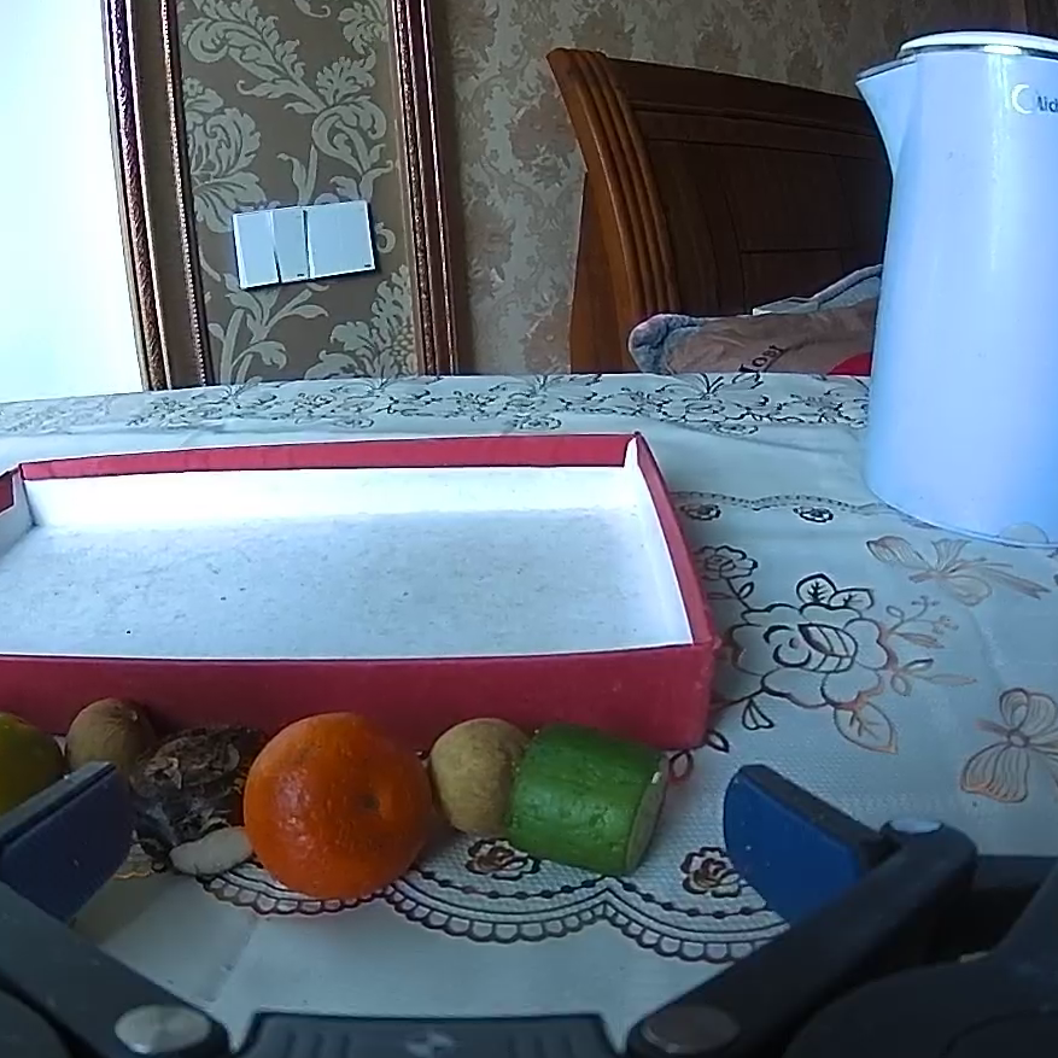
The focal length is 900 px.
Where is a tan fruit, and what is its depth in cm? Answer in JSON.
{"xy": [477, 776], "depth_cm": 20.4}
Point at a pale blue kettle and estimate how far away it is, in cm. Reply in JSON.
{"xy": [1015, 294], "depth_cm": 31.8}
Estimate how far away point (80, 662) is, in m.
0.24
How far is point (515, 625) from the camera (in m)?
0.31
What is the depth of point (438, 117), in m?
1.05
